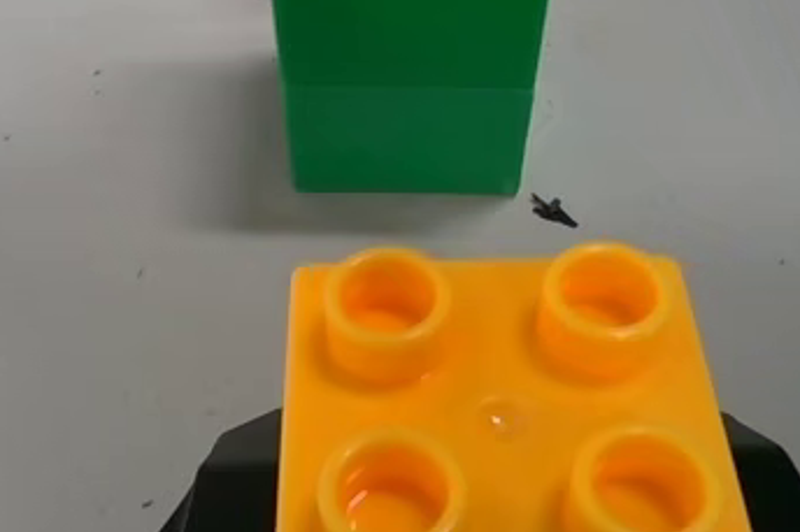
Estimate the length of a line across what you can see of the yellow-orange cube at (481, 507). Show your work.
Actual span ≈ 3.4 cm
Edges: (277, 512), (740, 502)
Span in the image = √((740 - 277)² + (512 - 502)²) = 463 px
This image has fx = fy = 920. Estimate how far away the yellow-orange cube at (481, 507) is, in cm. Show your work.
Depth = focal length × actual span / span in the image = 920 × 3.4 / 463 = 6.8 cm
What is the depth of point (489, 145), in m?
0.122
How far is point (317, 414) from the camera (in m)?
0.071
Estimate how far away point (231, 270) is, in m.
0.127
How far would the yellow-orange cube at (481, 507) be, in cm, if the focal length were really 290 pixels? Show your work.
Depth = focal length × actual span / span in the image = 290 × 3.4 / 463 = 2.1 cm
